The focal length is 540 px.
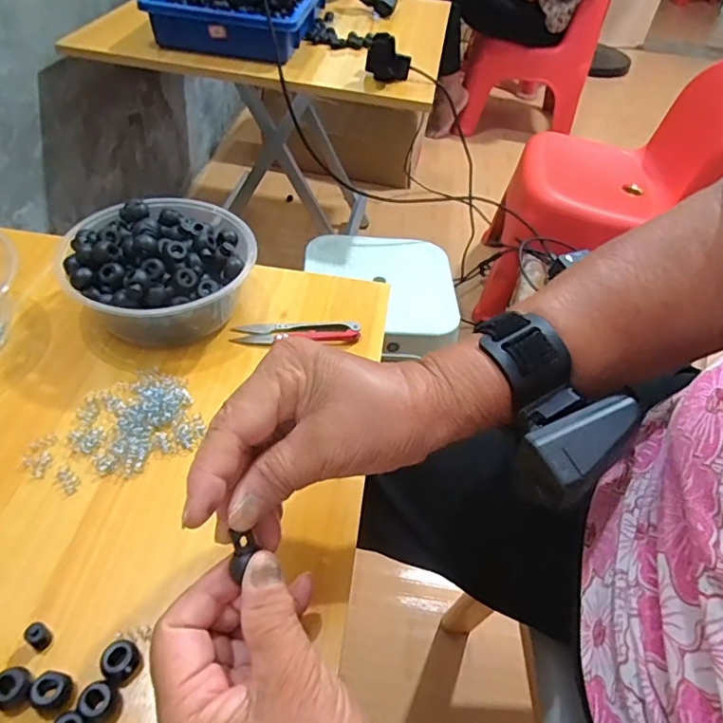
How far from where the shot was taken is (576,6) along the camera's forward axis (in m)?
1.60

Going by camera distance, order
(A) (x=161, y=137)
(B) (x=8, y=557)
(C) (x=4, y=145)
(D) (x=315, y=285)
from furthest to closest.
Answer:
(A) (x=161, y=137)
(C) (x=4, y=145)
(D) (x=315, y=285)
(B) (x=8, y=557)

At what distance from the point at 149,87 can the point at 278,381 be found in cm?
126.1

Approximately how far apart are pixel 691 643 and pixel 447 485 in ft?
0.86

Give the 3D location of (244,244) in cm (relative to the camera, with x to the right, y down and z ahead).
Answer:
(-9.6, -9.6, 44.1)

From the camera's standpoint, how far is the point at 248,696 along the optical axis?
21.2 cm

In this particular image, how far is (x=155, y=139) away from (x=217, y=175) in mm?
273

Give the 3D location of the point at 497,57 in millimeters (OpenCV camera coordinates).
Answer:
(432, -966, 1715)

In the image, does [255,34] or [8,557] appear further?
[255,34]

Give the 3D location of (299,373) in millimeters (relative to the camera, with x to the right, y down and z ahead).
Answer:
(-28, 5, 245)

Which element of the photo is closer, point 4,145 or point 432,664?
point 432,664

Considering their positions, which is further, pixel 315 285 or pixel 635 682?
pixel 315 285

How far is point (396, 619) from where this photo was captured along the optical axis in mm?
756

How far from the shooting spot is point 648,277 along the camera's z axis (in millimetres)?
272

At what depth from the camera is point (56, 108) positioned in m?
0.91

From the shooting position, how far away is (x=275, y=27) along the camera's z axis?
0.83 m

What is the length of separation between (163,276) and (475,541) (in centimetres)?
32.3

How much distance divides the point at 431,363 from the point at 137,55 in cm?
84.5

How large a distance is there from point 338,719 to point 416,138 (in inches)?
60.07

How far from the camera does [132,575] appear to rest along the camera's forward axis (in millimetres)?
309

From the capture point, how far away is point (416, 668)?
72.4 cm

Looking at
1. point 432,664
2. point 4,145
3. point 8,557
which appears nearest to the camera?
point 8,557

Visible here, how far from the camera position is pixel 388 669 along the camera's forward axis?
0.72 meters
